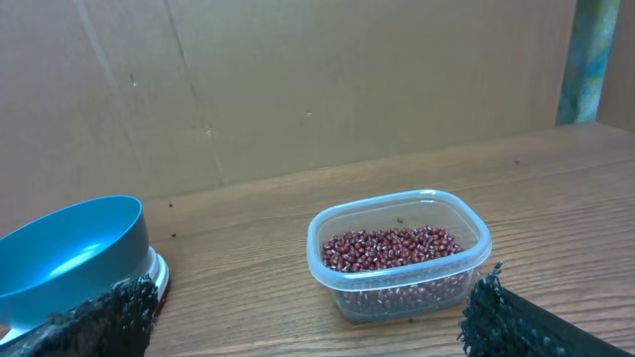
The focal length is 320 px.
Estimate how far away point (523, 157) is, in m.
0.527
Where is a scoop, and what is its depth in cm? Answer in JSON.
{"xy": [82, 248], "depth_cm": 40.2}
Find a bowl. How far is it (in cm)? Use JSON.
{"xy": [411, 209], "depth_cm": 34.6}
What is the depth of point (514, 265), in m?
0.323
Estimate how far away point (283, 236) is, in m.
0.442
